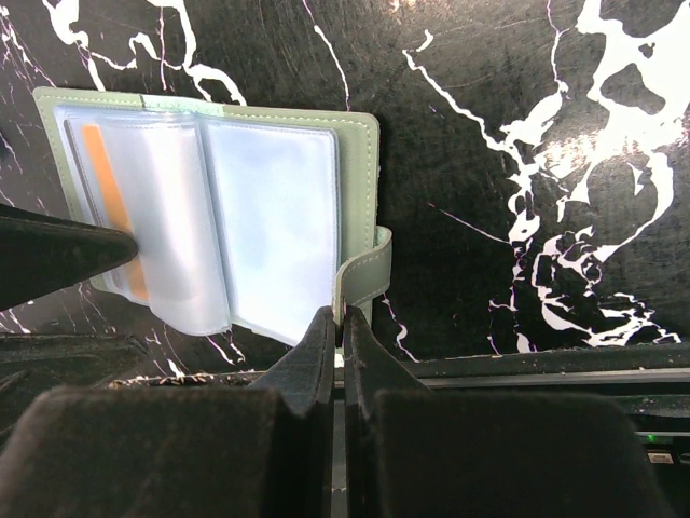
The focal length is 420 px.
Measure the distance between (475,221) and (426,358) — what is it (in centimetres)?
6.7

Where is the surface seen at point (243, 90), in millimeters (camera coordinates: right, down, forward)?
(-39, -65, 159)

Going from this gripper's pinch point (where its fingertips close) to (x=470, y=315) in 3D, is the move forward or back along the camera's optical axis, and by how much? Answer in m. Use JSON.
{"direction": "forward", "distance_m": 0.020}

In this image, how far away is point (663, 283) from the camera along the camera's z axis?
0.14 m

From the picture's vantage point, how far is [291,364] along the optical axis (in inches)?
3.69

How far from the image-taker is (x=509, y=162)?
14.0cm

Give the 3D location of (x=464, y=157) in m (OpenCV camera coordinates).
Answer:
(0.041, -0.036, 0.144)

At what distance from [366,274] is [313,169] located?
0.04 m

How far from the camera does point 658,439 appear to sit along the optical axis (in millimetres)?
160

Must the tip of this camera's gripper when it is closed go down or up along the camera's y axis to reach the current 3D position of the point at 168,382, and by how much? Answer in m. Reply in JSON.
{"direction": "down", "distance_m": 0.052}

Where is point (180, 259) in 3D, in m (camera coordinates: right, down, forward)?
(-0.072, -0.002, 0.183)

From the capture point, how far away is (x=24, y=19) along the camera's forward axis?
176 mm

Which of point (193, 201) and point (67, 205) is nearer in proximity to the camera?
point (193, 201)

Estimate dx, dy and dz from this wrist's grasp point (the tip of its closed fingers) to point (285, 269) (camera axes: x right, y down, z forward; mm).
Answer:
(-23, -17, 24)

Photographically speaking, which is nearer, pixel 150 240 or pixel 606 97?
pixel 606 97

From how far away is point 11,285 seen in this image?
0.591 feet

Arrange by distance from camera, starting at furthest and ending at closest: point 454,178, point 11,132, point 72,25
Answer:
point 11,132, point 72,25, point 454,178

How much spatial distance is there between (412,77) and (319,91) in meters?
0.03

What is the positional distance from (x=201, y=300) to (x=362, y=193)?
9.5 centimetres

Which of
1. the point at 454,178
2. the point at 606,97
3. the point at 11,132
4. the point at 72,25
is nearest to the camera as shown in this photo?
the point at 606,97

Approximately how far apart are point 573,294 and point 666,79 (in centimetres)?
7.2

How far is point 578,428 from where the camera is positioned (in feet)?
0.10

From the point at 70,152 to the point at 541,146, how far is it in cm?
19.3

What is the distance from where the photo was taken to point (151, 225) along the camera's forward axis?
18.2 centimetres

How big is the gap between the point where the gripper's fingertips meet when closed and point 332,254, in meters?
0.03

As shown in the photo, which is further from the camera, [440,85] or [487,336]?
[487,336]

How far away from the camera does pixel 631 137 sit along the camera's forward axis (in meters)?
0.13
